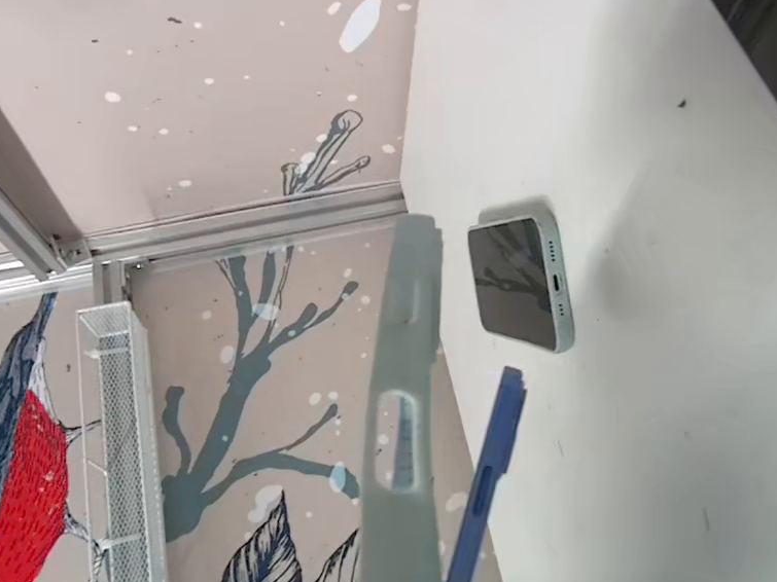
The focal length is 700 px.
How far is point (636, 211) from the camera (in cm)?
28.9
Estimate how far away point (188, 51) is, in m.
0.60
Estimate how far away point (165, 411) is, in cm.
77.7
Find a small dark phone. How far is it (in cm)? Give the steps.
Location: (514, 246)
Endpoints: (509, 217), (530, 342)
Span in the image = sqrt((530 - 509)^2 + (342 - 217)^2) = 127 px
Actual span: about 7.2 cm
Distance = focal length * actual span / span in the image = 700 * 7.2 / 127 = 39.7 cm
